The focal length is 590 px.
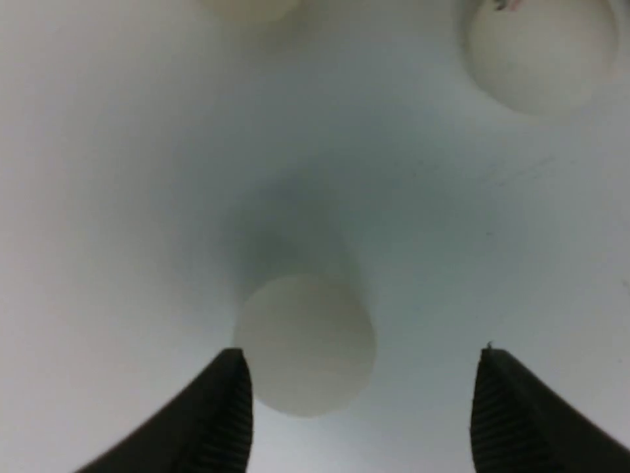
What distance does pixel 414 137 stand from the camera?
192mm

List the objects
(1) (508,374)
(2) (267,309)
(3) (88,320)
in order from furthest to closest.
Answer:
(3) (88,320) → (2) (267,309) → (1) (508,374)

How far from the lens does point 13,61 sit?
18.5cm

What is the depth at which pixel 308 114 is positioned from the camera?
191mm

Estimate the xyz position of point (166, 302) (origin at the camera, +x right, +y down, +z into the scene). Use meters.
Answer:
(-0.046, 0.021, 0.187)

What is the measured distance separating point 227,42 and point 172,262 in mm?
71

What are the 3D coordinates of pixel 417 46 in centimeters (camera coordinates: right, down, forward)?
(3.4, -6.2, 19.3)

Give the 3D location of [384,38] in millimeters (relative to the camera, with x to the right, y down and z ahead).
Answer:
(23, -64, 192)

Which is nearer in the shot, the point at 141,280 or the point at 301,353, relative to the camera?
the point at 301,353

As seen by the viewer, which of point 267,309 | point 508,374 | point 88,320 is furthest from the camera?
point 88,320

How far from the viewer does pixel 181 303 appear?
18.7 cm

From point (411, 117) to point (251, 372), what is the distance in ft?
0.316

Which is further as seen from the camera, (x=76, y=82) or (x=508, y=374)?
(x=76, y=82)

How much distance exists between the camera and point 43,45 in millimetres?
186

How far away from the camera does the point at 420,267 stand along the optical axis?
19.1cm

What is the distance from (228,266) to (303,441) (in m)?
0.061

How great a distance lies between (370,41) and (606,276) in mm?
110

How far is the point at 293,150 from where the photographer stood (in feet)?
0.624

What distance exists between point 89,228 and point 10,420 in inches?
2.46

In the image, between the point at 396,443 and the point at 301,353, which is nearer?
the point at 301,353

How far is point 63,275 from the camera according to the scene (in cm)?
18.5

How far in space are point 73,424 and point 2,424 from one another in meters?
0.020

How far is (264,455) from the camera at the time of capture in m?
0.187
